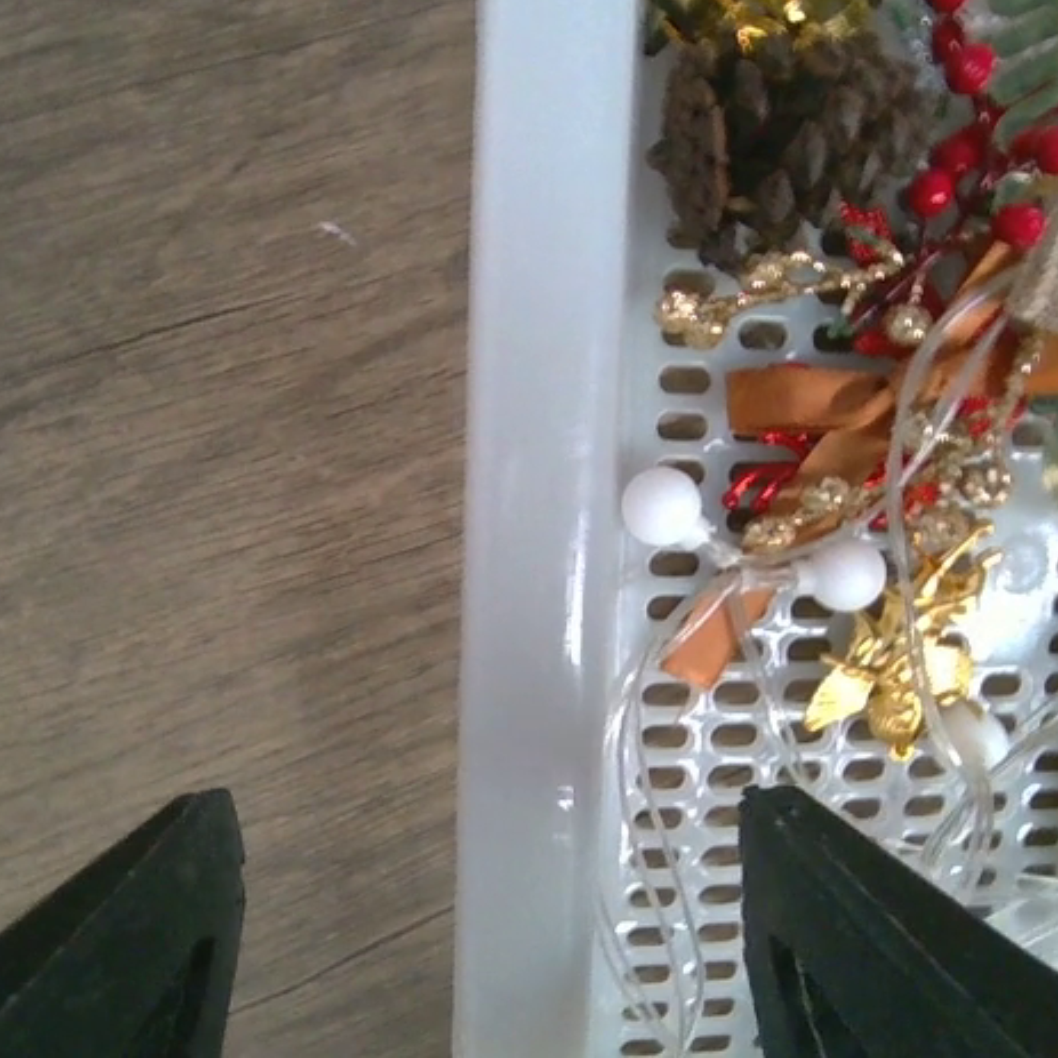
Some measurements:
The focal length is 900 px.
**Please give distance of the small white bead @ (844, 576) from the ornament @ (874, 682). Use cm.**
around 2.7 centimetres

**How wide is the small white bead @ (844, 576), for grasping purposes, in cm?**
around 1.7 centimetres

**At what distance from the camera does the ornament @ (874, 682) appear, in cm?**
around 18.9 centimetres

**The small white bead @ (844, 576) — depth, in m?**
around 0.179 metres

